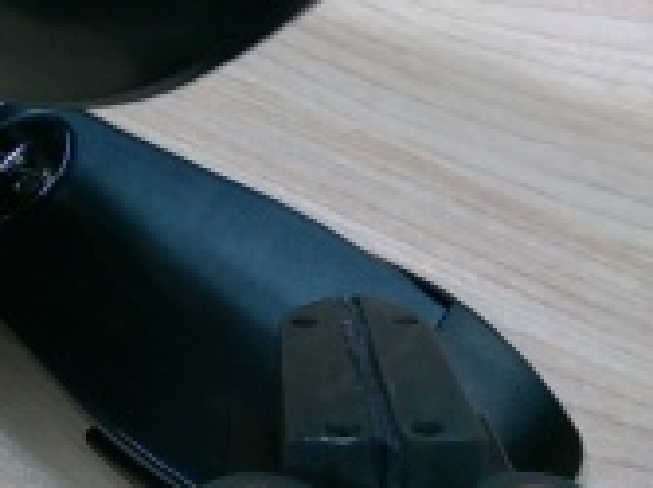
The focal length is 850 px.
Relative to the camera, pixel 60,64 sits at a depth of five centimetres.
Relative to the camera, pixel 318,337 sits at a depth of nine centimetres.
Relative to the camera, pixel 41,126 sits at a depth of sixteen centimetres.
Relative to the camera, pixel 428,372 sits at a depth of eight centimetres.
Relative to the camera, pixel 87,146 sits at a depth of sixteen centimetres.
